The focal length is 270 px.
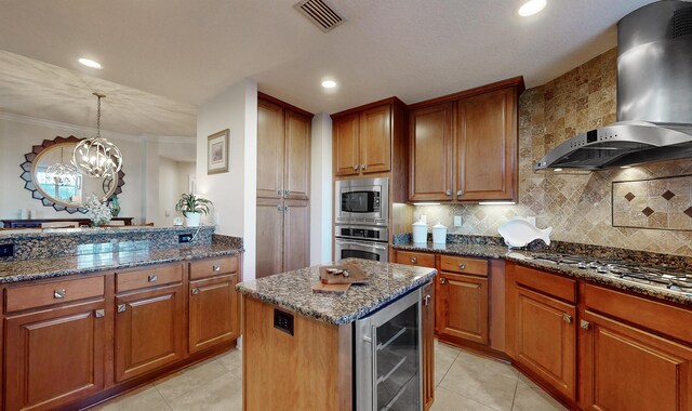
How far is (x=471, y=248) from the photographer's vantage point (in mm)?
2682

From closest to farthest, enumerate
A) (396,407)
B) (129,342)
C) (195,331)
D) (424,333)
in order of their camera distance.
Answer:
(396,407) → (424,333) → (129,342) → (195,331)

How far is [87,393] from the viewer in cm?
172

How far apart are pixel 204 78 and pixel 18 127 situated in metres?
4.35

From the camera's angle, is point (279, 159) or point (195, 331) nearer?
point (195, 331)

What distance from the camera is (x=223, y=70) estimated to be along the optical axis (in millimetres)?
2367

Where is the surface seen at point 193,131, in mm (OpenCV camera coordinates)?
(-2897, -1402, 5164)

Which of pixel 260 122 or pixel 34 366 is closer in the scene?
pixel 34 366

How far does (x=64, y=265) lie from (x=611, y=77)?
3.97m

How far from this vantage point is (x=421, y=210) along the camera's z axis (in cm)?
332

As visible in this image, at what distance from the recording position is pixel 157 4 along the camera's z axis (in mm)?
1601

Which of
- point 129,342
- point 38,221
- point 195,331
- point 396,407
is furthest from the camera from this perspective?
point 38,221

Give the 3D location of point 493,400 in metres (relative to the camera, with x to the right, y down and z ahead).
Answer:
(1.01, 1.34, 1.87)

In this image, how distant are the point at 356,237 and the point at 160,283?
1.90 m

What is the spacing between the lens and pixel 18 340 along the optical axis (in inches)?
59.6

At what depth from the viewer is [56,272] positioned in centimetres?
160

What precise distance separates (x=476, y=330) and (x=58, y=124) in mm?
6960

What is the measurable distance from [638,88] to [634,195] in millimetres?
752

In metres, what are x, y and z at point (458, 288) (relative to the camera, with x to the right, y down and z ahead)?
(1.03, 0.76, 2.49)

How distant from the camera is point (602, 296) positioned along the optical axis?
5.00 ft

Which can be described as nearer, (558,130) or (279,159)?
(558,130)

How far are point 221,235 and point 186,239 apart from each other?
1.05 ft

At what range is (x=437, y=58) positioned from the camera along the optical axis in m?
2.16
